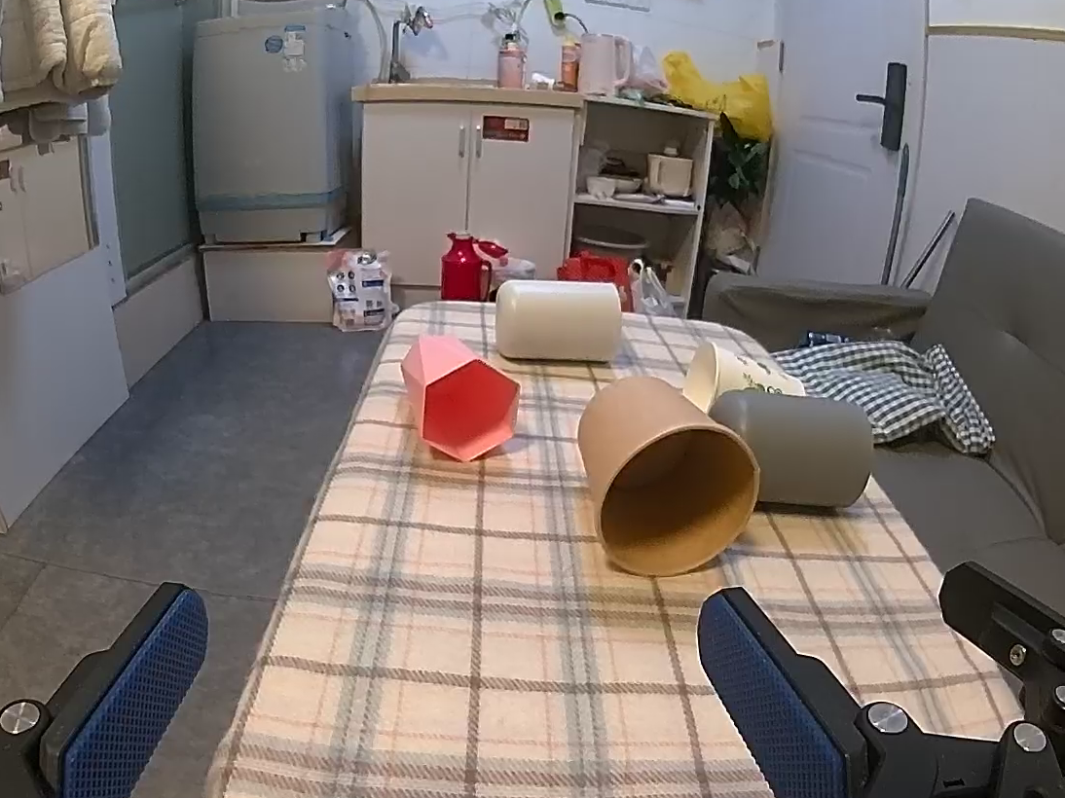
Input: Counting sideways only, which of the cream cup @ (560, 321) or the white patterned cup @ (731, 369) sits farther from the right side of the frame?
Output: the cream cup
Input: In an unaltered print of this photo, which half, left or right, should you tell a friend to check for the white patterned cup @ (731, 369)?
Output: right
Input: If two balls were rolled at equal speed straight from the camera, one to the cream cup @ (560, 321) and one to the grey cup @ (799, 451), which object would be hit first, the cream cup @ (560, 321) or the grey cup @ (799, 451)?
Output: the grey cup
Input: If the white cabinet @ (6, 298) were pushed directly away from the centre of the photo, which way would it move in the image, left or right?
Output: left
